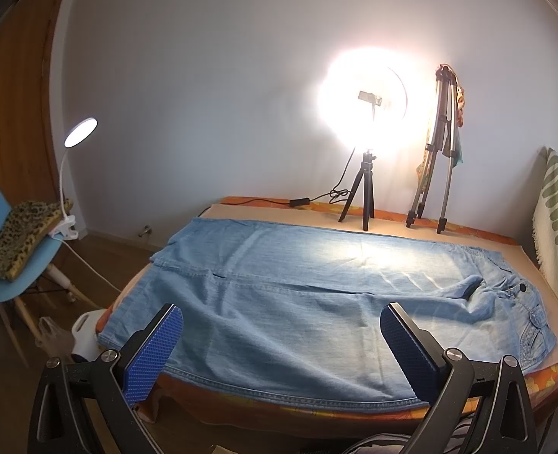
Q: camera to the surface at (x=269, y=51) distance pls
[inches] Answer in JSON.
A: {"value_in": 21.5}
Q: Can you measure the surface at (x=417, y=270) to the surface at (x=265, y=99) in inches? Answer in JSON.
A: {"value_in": 23.8}
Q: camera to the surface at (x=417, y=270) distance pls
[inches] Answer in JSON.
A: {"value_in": 16.4}
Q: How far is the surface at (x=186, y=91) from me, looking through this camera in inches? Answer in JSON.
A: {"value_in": 26.0}
